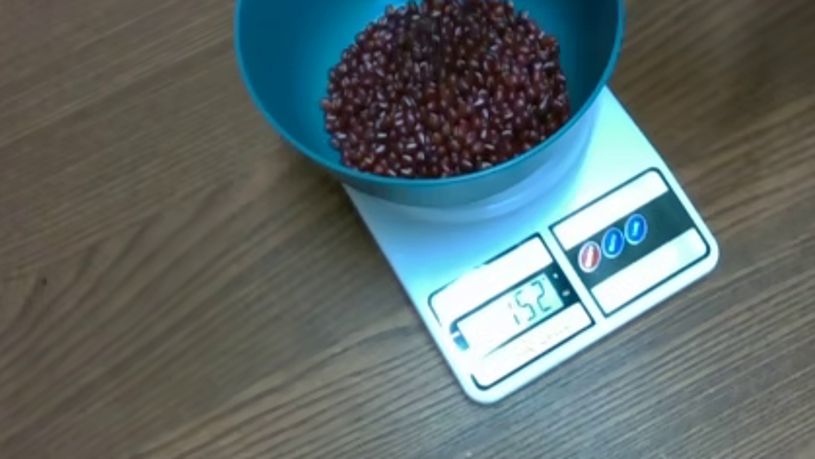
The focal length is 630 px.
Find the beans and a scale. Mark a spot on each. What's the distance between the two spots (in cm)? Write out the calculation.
Beans: at (442, 82), depth ≈ 31.7 cm
Scale: at (640, 247), depth ≈ 32.8 cm
Difference across the image ≈ 13.1 cm
Depth difference = 32.8 - 31.7 = 1.1 cm
Total distance = sqrt(difference across the image^2 + depth difference^2) = sqrt(13.1^2 + 1.1^2) = 13.1 cm
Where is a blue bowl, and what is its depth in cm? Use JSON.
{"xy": [281, 72], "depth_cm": 29.3}
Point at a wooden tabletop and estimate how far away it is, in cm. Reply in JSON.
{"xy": [92, 345], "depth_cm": 34.2}
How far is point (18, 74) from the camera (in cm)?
39.1
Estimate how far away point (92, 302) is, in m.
0.348
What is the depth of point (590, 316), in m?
0.322
